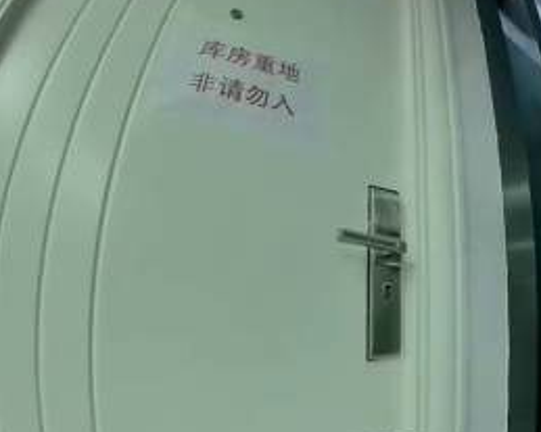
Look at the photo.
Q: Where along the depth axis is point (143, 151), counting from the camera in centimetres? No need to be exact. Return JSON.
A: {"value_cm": 54}
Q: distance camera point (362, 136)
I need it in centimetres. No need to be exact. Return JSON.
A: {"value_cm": 65}
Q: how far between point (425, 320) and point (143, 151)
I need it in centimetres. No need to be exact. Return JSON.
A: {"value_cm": 57}
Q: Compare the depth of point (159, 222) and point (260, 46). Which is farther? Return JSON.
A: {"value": "point (260, 46)"}
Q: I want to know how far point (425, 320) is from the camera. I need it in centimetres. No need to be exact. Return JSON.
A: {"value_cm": 52}
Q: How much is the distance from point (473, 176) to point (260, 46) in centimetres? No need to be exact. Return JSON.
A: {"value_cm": 57}
